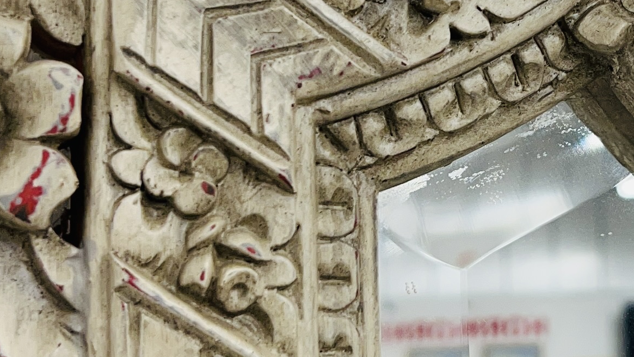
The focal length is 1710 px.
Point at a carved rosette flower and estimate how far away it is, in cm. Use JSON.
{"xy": [204, 223], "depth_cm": 76.6}
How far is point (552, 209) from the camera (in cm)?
86.8
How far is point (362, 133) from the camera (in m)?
0.809
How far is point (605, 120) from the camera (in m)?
0.876
